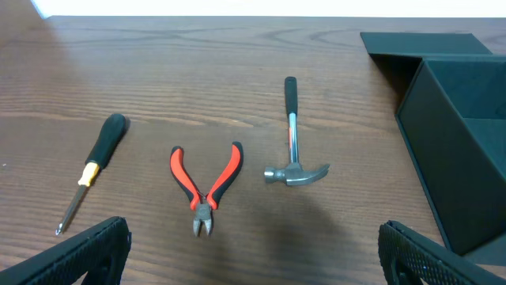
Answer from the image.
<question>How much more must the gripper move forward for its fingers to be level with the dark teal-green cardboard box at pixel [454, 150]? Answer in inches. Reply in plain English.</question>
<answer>It's 4.8 in.</answer>
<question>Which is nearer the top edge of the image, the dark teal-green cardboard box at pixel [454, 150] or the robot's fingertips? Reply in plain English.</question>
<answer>The dark teal-green cardboard box at pixel [454, 150] is closer to the top edge than the robot's fingertips.</answer>
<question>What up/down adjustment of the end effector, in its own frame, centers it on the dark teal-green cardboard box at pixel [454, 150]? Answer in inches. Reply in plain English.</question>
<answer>You'd move 1.2 in down.</answer>
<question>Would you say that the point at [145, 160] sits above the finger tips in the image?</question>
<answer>Yes.</answer>
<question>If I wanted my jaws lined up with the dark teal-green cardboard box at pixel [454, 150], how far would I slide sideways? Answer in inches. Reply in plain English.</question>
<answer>6.8 in right.</answer>
